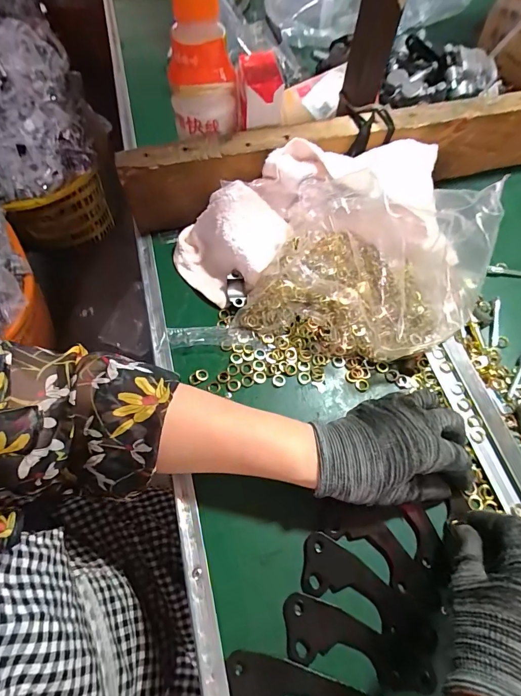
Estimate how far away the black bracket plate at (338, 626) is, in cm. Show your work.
Endpoints: (285, 626), (433, 655)
True size ~ 11.0 cm
Size in the image = sqrt((433 - 285)**2 + (655 - 626)**2) = 151 px
Focal length ~ 370 px
Distance from the camera = focal length * true size / size in the image = 370 * 11.0 / 151 = 27.0 cm
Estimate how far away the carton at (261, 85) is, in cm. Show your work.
Endpoints: (258, 51), (264, 127)
True size ~ 7.8 cm
Size in the image = sqrt((264 - 258)**2 + (127 - 51)**2) = 76 px
Distance from the camera = focal length * true size / size in the image = 370 * 7.8 / 76 = 38.0 cm
